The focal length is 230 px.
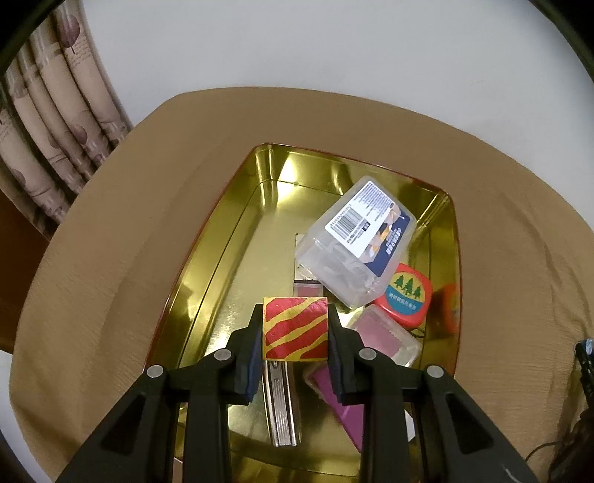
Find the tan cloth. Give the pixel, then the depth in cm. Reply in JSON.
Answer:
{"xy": [111, 242], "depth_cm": 19.7}

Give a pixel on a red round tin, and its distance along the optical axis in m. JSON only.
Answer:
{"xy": [407, 295], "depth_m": 0.149}

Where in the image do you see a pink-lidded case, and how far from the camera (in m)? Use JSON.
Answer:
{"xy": [386, 340], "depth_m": 0.133}

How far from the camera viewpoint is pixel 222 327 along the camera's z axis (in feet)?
0.514

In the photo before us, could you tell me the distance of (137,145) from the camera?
0.288m

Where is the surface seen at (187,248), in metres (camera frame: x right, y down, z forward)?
(-0.099, -0.006, 0.190)

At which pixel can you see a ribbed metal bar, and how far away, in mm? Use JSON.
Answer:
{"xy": [283, 407], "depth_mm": 106}

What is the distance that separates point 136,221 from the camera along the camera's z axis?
0.208 m

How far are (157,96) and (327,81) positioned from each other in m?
0.442

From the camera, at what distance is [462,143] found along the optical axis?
0.279 m

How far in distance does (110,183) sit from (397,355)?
40.1 centimetres

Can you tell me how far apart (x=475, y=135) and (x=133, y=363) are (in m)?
0.605

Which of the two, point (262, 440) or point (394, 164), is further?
point (394, 164)

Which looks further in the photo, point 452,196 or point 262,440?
point 452,196

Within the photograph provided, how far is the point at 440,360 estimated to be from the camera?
11.4cm

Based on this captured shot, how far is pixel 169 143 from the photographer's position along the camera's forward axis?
0.905 ft

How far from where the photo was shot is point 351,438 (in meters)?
0.090

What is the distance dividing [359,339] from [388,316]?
62 millimetres

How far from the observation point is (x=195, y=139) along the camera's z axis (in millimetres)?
274

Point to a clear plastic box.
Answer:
[358,243]

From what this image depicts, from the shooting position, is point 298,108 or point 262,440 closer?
point 262,440

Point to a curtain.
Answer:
(56,130)

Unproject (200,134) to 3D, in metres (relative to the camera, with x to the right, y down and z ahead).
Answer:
(-0.140, -0.174, 0.279)
